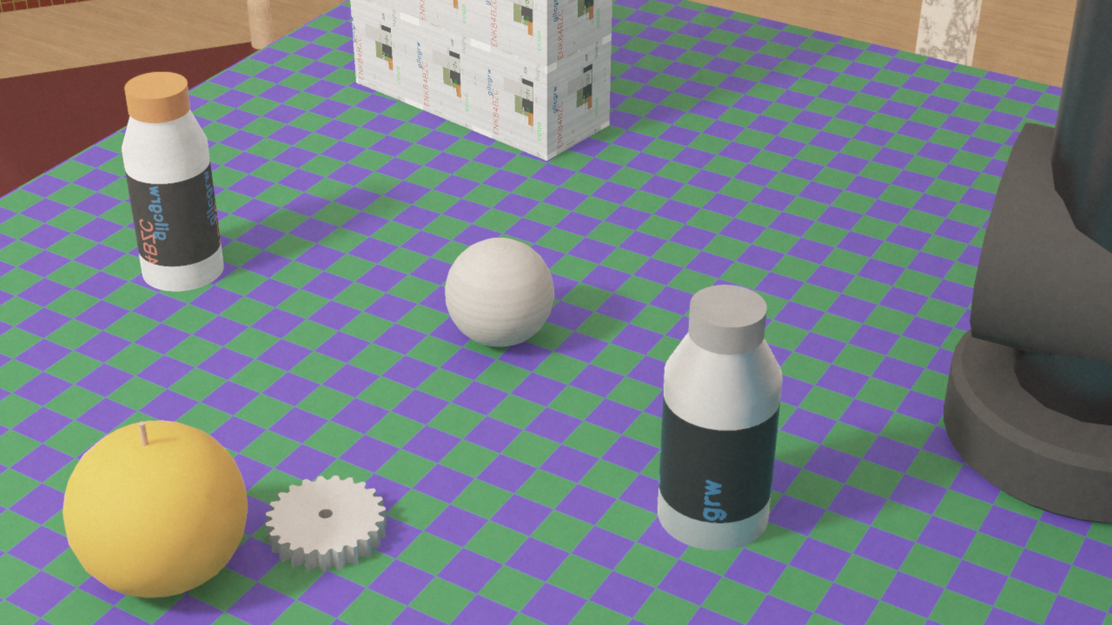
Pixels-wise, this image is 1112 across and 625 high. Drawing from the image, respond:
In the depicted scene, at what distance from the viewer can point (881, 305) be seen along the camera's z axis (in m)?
0.835

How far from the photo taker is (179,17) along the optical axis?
10.787 ft

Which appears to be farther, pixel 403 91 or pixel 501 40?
pixel 403 91

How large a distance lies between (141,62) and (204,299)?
1304 mm

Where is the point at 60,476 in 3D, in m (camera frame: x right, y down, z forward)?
(-0.218, 0.072, 0.721)

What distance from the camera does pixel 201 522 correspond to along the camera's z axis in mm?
627

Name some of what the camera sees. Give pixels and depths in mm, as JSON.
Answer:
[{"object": "gear", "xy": [326, 523], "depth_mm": 681}]

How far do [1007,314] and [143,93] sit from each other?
0.418 m

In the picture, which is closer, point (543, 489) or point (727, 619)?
point (727, 619)

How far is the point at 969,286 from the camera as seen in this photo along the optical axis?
2.787 ft

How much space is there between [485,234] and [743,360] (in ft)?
0.925

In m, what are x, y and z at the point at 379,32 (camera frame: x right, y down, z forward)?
(-0.109, -0.172, 1.007)

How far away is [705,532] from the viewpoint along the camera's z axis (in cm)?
67.8

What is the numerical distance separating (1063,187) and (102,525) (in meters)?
0.399

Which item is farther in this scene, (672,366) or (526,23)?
(526,23)

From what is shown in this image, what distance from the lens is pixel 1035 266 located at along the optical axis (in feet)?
2.172

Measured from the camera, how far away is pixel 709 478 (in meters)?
0.662

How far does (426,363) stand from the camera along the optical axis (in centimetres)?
79.2
